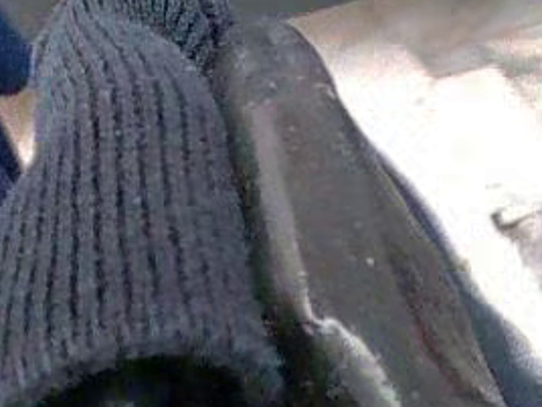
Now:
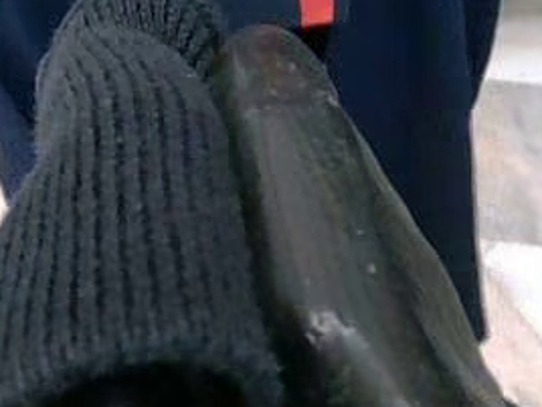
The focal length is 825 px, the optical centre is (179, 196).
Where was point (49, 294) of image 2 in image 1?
on the gripper
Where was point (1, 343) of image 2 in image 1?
on the gripper
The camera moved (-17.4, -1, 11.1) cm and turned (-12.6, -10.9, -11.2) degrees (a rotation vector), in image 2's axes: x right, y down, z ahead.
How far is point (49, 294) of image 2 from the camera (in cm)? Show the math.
Same point in image 1: it moves with the camera, so can't triangulate
Estimated depth ≈ 8.6 cm
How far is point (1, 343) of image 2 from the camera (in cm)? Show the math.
Same point in image 1: it moves with the camera, so can't triangulate
Estimated depth ≈ 8.4 cm
